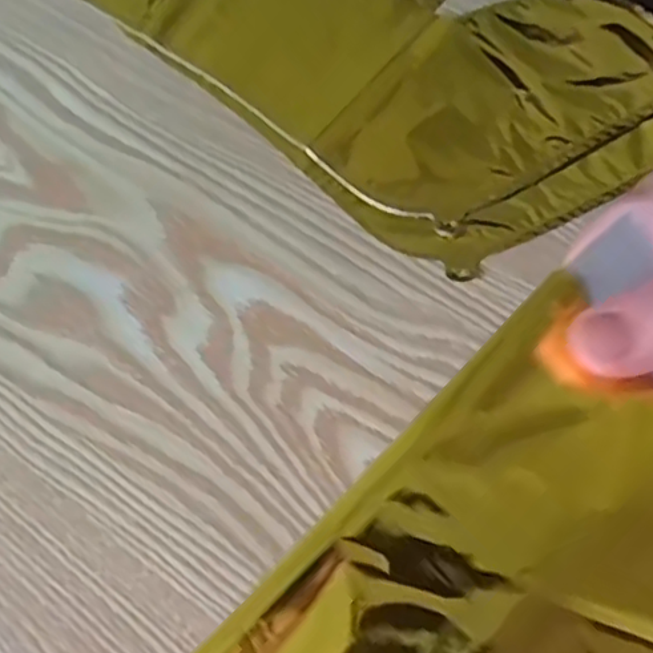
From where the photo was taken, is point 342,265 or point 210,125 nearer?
point 342,265

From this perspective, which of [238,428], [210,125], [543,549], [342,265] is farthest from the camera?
[210,125]

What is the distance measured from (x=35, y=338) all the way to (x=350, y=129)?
188 millimetres

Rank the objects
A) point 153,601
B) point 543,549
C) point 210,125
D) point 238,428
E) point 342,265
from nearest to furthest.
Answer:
point 543,549 → point 153,601 → point 238,428 → point 342,265 → point 210,125

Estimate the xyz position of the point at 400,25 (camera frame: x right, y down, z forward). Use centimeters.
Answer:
(4.4, -17.9, 45.9)

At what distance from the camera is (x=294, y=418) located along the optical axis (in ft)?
1.13

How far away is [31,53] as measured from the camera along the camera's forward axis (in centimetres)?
46.0

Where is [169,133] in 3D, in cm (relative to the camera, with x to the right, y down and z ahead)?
(-8.4, -10.4, 42.8)

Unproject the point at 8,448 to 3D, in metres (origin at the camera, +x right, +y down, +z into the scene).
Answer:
(-0.135, 0.052, 0.347)

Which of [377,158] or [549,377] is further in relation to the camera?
[377,158]

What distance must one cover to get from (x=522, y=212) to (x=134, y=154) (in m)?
0.20

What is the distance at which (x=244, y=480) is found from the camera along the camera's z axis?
333 mm

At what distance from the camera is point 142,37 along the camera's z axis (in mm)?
459

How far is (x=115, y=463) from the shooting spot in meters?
0.34

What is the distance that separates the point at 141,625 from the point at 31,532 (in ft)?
0.20

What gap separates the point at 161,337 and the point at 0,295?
0.08 meters

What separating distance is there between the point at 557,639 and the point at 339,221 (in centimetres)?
25.5

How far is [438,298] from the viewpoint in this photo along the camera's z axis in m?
0.37

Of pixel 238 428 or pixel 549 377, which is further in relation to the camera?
pixel 238 428

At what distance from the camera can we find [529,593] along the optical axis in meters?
0.18

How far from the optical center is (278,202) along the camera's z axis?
403mm

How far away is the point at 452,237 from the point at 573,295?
184 millimetres

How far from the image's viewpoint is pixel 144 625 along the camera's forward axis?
12.11 inches
